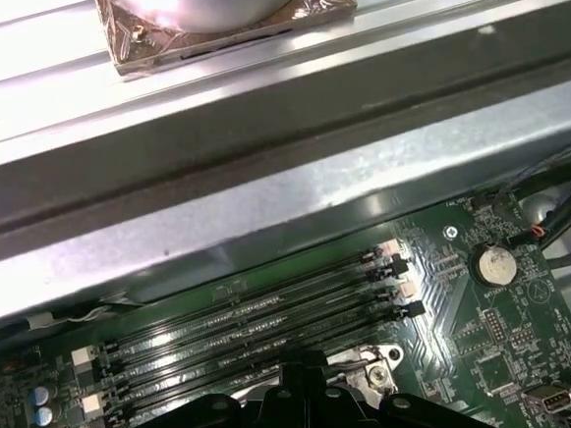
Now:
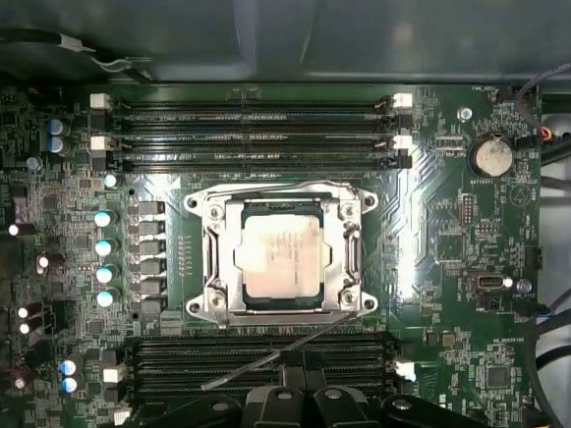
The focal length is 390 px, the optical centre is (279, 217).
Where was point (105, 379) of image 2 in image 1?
out of view
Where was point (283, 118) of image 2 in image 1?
[277, 300]
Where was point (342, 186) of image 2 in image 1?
[361, 350]
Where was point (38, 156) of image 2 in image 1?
out of view
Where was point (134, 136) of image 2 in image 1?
[128, 373]
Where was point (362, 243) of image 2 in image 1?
hidden
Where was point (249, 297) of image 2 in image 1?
out of view
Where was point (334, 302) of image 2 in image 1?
out of view
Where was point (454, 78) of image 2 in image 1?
[426, 203]
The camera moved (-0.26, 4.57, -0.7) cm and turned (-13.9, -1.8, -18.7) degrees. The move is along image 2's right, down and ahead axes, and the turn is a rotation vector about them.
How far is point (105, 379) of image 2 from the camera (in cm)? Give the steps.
Same point in image 1: out of view, so can't triangulate
Depth by eye ≈ 19.3 cm
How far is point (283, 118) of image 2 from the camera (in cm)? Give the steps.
Same point in image 1: (277, 300)
Lens distortion: small
With the camera's turn undone = (277, 300) rotated by (13.9, 1.8, 18.7) degrees = (278, 203)
Disparity in y = 203 - 118 = 85 px
Pixels from centre = 203 - 217 = -14 px
Depth = (focal length · move down - pixels from centre · move ahead) / disparity = (390 · 4.57 - (-14) · (-0.7)) / 85 = (1782.3 - 9.8) / 85 = 1772.5 / 85 = 20.9 cm
